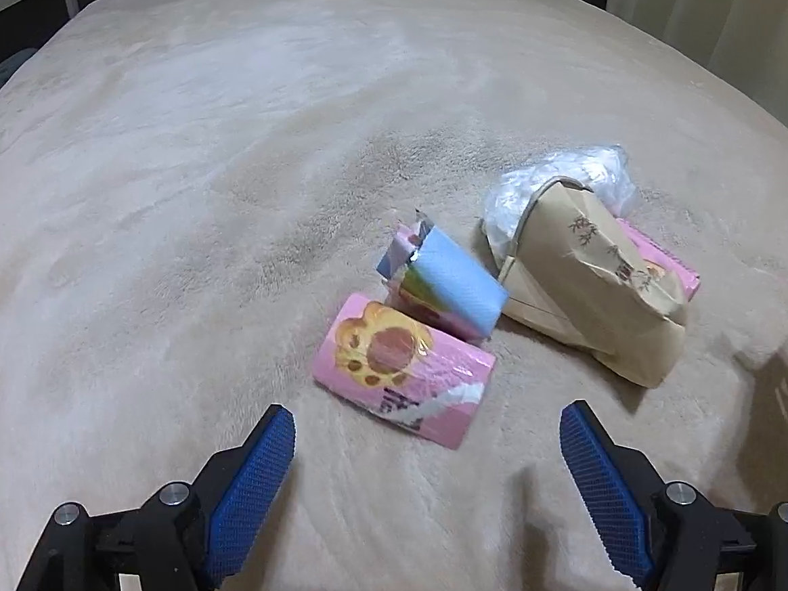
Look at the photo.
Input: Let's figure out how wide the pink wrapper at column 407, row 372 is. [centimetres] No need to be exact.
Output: 4
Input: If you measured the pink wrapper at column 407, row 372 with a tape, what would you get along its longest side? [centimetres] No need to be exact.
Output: 6
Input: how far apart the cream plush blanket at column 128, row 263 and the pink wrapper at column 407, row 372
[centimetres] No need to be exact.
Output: 15
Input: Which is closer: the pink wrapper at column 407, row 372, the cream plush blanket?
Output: pink wrapper
